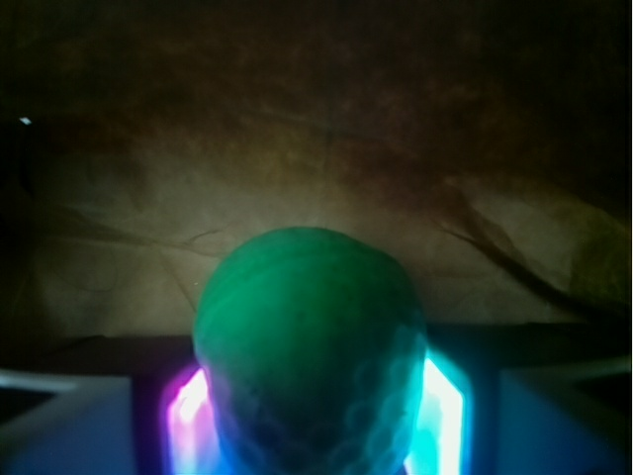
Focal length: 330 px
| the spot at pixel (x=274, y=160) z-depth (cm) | 7.1 |
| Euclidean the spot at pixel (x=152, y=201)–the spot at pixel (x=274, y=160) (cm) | 2.9 |
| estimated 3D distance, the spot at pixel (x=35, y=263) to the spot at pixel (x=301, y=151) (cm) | 6.7 |
